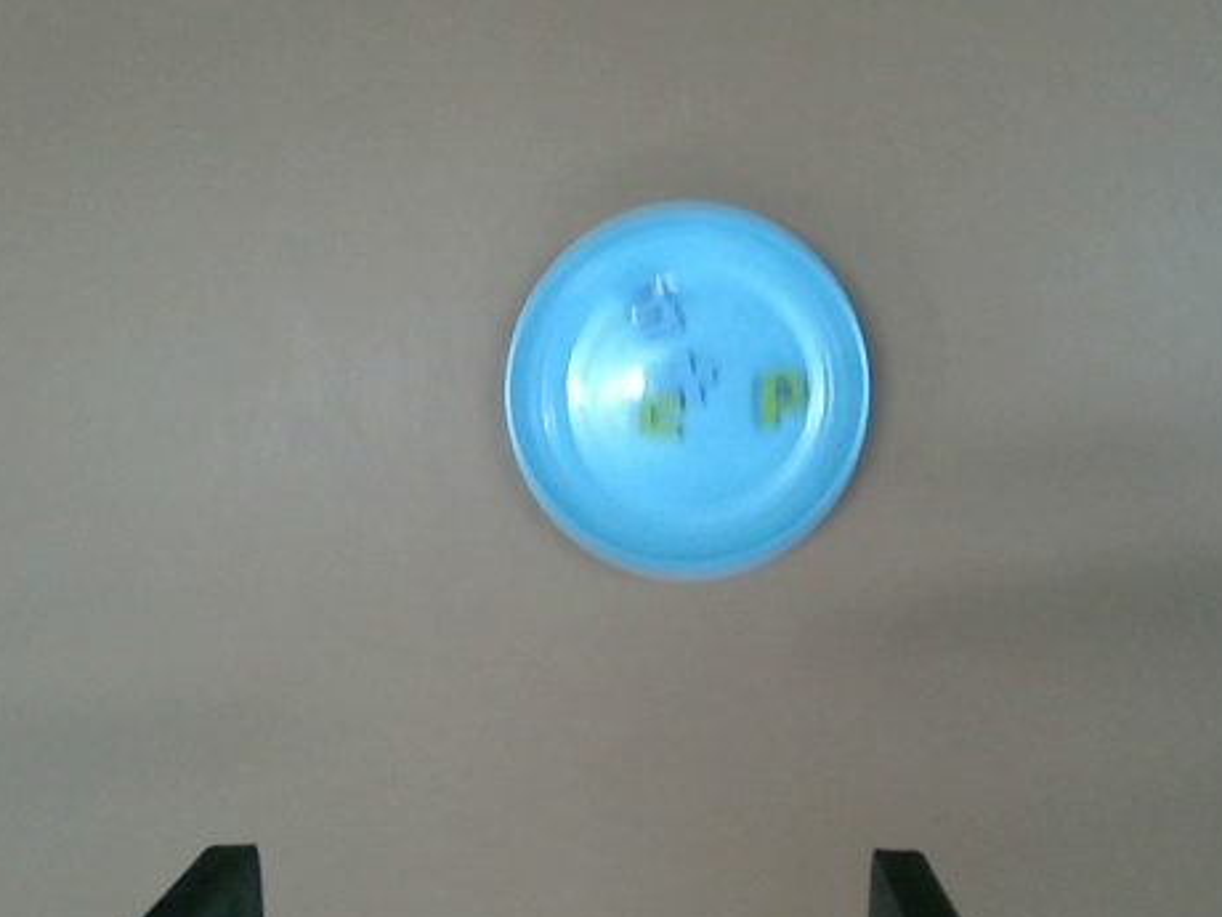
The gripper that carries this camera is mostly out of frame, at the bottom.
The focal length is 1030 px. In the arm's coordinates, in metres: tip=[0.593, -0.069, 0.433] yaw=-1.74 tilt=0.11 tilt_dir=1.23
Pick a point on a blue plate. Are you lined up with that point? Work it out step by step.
Blue plate: pixel (689, 368)
Spot straight below the gripper: (697, 573)
Offset right in the image ≈ -0.002 m
Offset up in the image ≈ 0.118 m
Image right, in the arm's axes = (cos(yaw), sin(yaw)) = (cos(-1.74), sin(-1.74)) = (-0.168, -0.986)
Image up, in the arm's axes = (-sin(yaw), cos(yaw)) = (0.986, -0.168)
Move = offset right · image right + offset up · image up = -0.002 · (-0.168, -0.986) + 0.118 · (0.986, -0.168) = (0.117, -0.018) m
Target = tip + move = (0.593, -0.069) + (0.117, -0.018) = (0.710, -0.087) m
Distance to move = √(0.117² + (-0.018)²) = 0.118 m
Lined up (within 0.02 m)? 0.118 ≥ 0.02, so no
